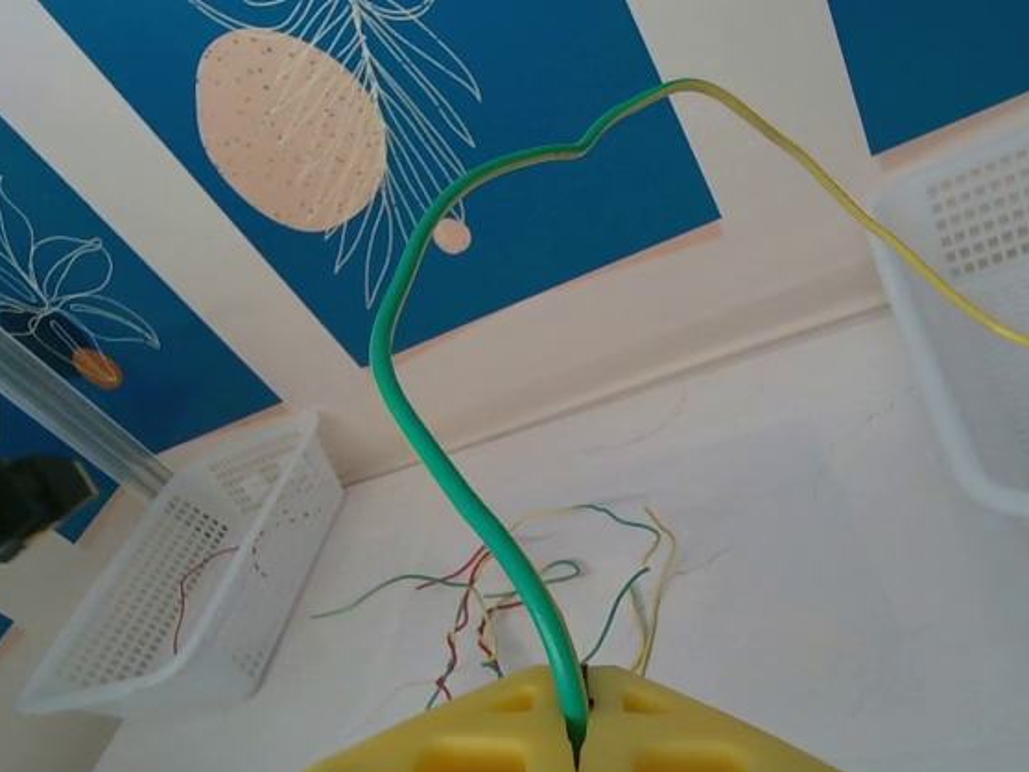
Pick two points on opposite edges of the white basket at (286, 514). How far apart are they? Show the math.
True size: about 33.5 cm
Opposite edges: (118, 715), (315, 437)
Size in pixels = sqrt((315 - 118)^2 + (715 - 437)^2) = 341 px
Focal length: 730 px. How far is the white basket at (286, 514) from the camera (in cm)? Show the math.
Depth = focal length * true size / size in pixels = 730 * 33.5 / 341 = 71.7 cm
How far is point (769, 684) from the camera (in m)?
0.444
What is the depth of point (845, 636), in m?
0.440
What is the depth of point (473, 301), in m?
0.714
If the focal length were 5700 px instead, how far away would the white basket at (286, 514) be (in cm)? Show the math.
Depth = focal length * true size / size in pixels = 5700 * 33.5 / 341 = 560.0 cm
